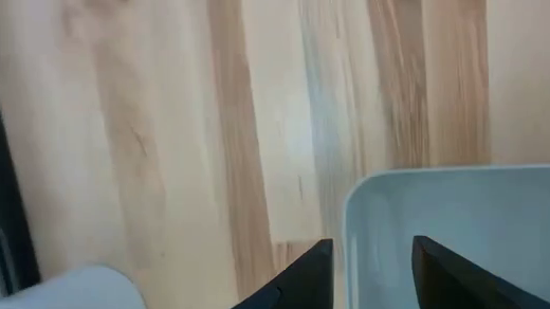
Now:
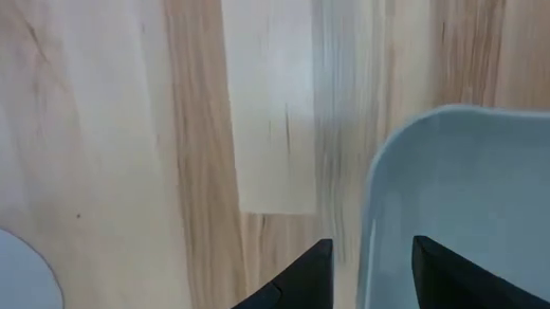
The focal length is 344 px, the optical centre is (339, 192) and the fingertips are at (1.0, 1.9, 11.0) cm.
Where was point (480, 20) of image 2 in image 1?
[413, 110]
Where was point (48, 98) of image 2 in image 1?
[145, 178]
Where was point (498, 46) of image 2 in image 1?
[426, 124]
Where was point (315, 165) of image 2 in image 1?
[319, 205]
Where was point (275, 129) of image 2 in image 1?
[292, 183]
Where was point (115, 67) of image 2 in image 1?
[189, 153]
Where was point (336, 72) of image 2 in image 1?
[328, 145]
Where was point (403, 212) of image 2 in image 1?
[378, 232]
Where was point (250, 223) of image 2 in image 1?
[279, 251]
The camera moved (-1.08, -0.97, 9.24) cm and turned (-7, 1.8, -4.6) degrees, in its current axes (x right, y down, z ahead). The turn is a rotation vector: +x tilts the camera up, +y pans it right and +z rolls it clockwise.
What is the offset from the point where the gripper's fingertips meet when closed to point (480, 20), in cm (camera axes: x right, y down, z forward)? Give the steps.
In image 1: (413, 110)
Lens distortion: small
Without the rotation = (413, 110) rotated by (7, -1.8, 4.6) degrees = (412, 71)
Disparity in x = 412 - 480 = -68 px
Pixels from centre = 412 - 339 = 73 px
Depth = (focal length × move right - pixels from centre × move ahead) / disparity = (344 × (-1.08) - 73 × 9.24) / (-68) = (-371.52 - 674.52) / (-68) = -1046.04 / (-68) = 15.4 cm
Right of the camera = (x - centre x) × depth / focal length = (480 - 339) × 15.4 / 344 = 6.3 cm
Down from the camera = (y - centre y) × depth / focal length = (20 - 192) × 15.4 / 344 = -7.7 cm
Offset = (right, down, depth) - fingertips = (6.3, -7.7, 15.4) - (1.0, 1.9, 11.0) = (5.3, -9.6, 4.4) cm
Would the fingertips close on that exact spot? no
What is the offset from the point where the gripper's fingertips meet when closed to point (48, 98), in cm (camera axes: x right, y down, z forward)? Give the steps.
In image 1: (145, 178)
Lens distortion: small
Without the rotation = (145, 178) rotated by (7, -1.8, 4.6) degrees = (131, 118)
Disparity in x = 131 - 48 = 83 px
Pixels from centre = 131 - 339 = -208 px
Depth = (focal length × move right - pixels from centre × move ahead) / disparity = (344 × (-1.08) - (-208) × 9.24) / 83 = (-371.52 - (-1921.92)) / 83 = 1550.4 / 83 = 18.7 cm
Right of the camera ≈ -16.1 cm
Down from the camera ≈ -5.2 cm
Offset = (right, down, depth) - fingertips = (-16.1, -5.2, 18.7) - (1.0, 1.9, 11.0) = (-17.1, -7.1, 7.7) cm
Would the fingertips close on that exact spot? no
